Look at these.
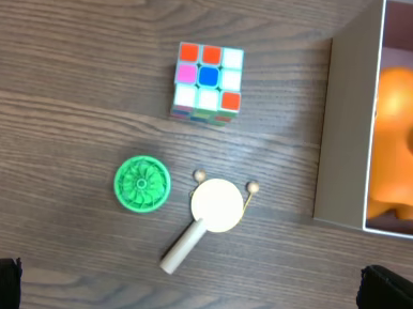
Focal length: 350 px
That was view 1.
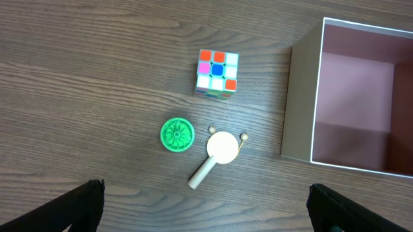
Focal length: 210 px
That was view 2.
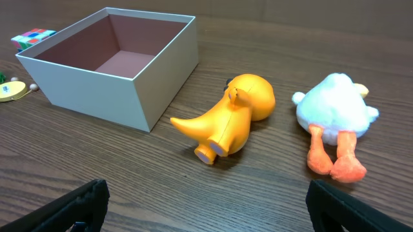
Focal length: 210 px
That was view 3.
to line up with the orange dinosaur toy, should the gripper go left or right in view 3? right
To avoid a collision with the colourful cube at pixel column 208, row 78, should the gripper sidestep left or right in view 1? left
